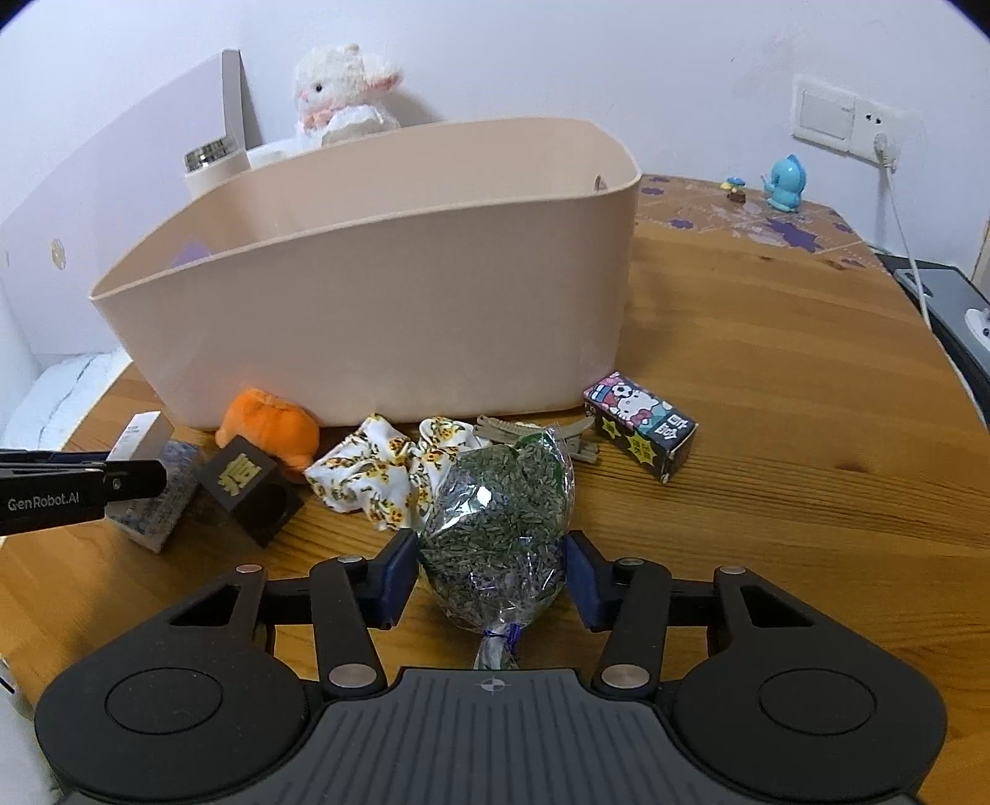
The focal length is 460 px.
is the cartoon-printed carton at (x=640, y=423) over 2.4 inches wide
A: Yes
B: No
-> B
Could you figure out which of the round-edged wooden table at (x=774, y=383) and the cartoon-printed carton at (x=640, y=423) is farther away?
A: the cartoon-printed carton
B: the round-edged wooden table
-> B
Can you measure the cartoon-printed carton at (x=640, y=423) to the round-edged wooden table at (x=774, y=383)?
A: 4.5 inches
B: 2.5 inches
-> A
